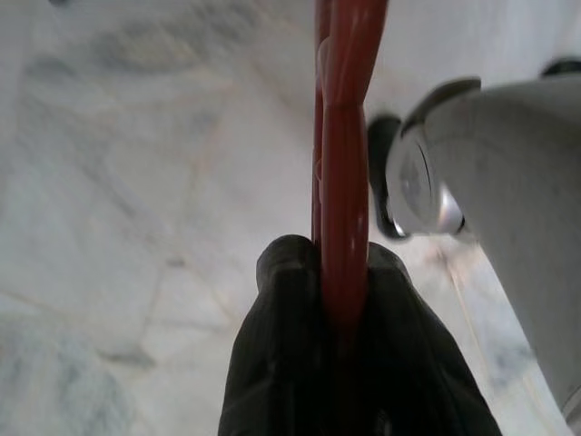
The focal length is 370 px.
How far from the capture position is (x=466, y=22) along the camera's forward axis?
521 millimetres

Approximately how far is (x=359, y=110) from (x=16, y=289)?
3.045 feet

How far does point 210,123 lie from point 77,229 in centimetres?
33.0

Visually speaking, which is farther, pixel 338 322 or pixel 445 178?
pixel 445 178

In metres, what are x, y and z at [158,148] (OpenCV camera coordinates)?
(-0.225, -0.116, 0.606)

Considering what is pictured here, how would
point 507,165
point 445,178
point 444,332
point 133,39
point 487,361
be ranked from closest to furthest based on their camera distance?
point 444,332
point 507,165
point 445,178
point 133,39
point 487,361

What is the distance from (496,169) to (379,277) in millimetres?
129

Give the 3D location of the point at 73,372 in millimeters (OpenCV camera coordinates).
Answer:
(-486, 337, 803)

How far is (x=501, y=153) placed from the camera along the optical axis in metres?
0.16

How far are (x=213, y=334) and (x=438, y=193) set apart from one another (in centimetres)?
58.0

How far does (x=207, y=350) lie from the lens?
2.373 ft

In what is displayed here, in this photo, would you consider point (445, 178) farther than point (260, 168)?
No

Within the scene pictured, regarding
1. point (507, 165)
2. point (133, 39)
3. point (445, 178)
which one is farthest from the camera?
point (133, 39)

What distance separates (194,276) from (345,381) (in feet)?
2.10

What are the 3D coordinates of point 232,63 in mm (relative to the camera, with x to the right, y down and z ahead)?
(-94, -235, 556)

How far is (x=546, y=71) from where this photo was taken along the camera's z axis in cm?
53.1

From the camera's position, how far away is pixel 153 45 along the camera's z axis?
0.56 meters

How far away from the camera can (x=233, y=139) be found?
0.59 meters

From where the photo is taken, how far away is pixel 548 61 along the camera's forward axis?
1.731 ft

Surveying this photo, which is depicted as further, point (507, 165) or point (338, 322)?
point (507, 165)

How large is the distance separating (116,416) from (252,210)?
1.971 ft

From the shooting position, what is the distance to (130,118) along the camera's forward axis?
0.60 meters

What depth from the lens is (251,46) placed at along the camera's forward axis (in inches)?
21.54
